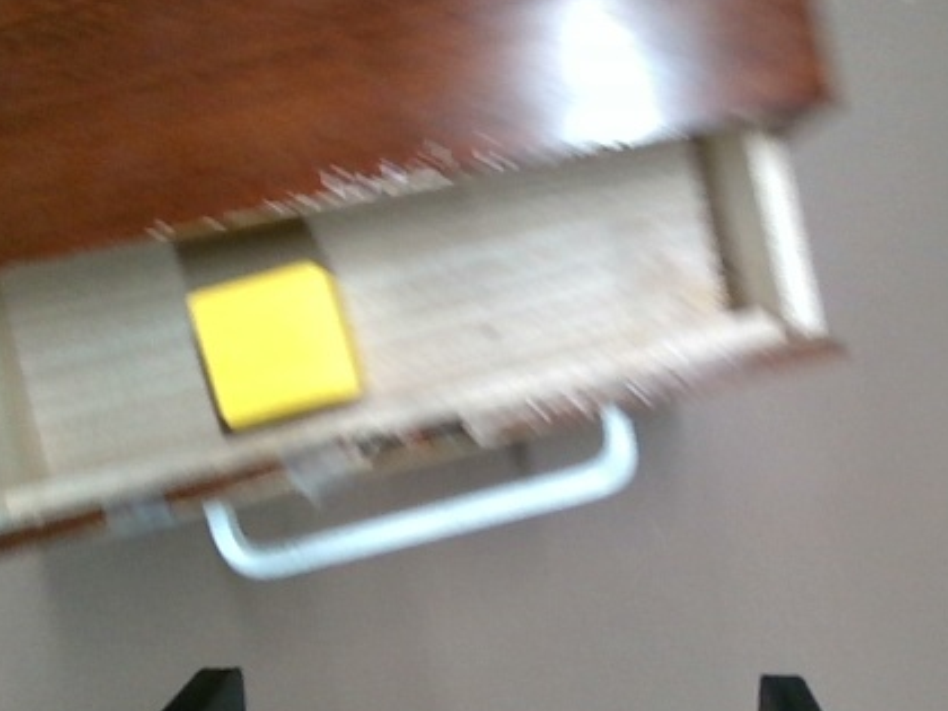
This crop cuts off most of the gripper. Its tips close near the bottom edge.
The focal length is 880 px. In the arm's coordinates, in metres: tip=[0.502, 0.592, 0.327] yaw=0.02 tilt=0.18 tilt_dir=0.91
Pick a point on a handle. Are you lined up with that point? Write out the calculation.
Handle: pixel (529, 497)
Spot straight below the gripper: (475, 501)
Offset right in the image ≈ 0.018 m
Offset up in the image ≈ 0.019 m
Image right, in the arm's axes = (cos(yaw), sin(yaw)) = (cos(0.02), sin(0.02)) = (1.000, 0.020)
Image up, in the arm's axes = (-sin(yaw), cos(yaw)) = (-0.020, 1.000)
Move = offset right × image right + offset up × image up = 0.018 × (1.000, 0.020) + 0.019 × (-0.020, 1.000) = (0.018, 0.019) m
Target = tip + move = (0.502, 0.592) + (0.018, 0.019) = (0.520, 0.611) m
Length of the move = √(0.018² + 0.019²) = 0.026 m
Lined up (within 0.02 m)? 0.026 ≥ 0.02, so no
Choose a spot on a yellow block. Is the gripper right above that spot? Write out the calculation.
Yellow block: pixel (274, 339)
Spot straight below the gripper: (475, 501)
Offset right in the image ≈ -0.075 m
Offset up in the image ≈ 0.080 m
Image right, in the arm's axes = (cos(yaw), sin(yaw)) = (cos(0.02), sin(0.02)) = (1.000, 0.020)
Image up, in the arm's axes = (-sin(yaw), cos(yaw)) = (-0.020, 1.000)
Move = offset right × image right + offset up × image up = -0.075 × (1.000, 0.020) + 0.080 × (-0.020, 1.000) = (-0.077, 0.079) m
Target = tip + move = (0.502, 0.592) + (-0.077, 0.079) = (0.425, 0.671) m
Length of the move = √((-0.077)² + 0.079²) = 0.110 m
Lined up (within 0.02 m)? 0.110 ≥ 0.02, so no
